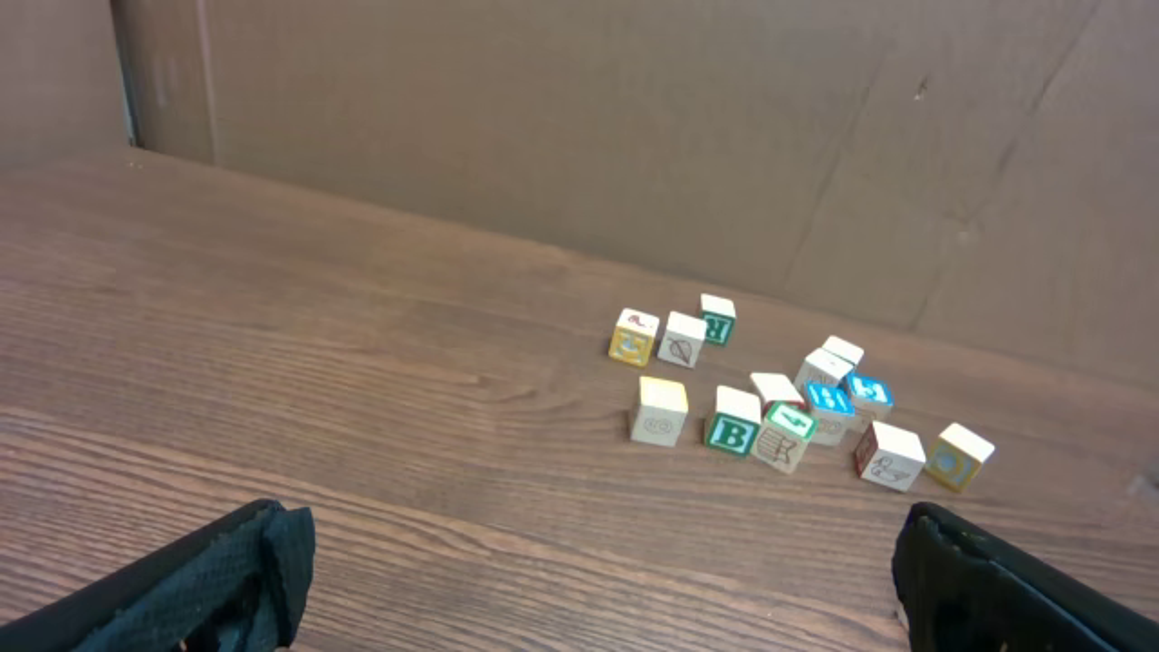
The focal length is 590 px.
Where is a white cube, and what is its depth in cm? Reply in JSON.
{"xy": [891, 453], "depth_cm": 37.9}
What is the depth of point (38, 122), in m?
0.567
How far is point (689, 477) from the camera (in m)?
0.363
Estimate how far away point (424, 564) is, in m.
0.274
